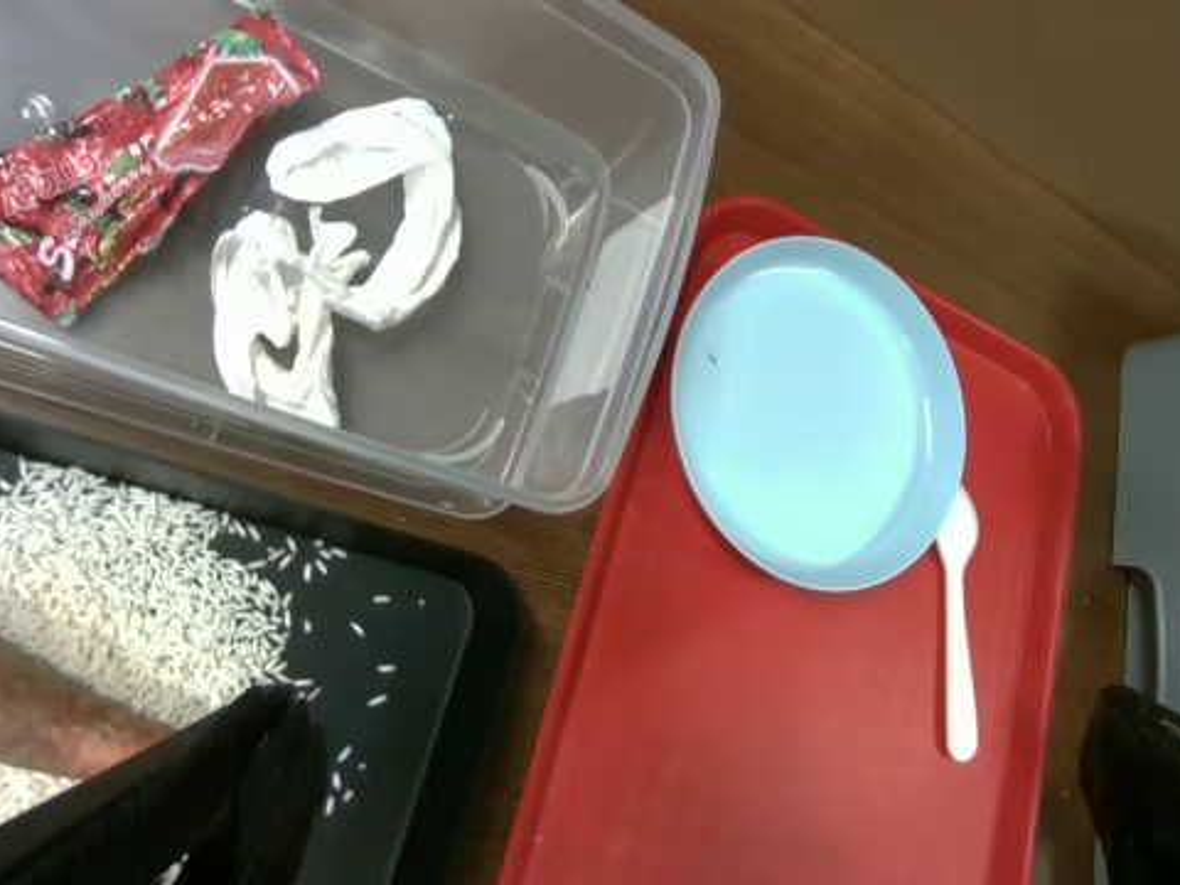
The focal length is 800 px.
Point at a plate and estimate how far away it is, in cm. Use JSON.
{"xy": [817, 392], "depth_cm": 42.9}
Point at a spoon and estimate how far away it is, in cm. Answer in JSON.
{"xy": [959, 529], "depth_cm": 45.9}
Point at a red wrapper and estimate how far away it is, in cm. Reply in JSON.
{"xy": [65, 207], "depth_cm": 27.4}
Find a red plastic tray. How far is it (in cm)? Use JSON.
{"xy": [741, 763], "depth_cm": 38.1}
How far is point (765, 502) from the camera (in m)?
0.405
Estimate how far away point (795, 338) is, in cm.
42.7
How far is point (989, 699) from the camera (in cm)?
46.0
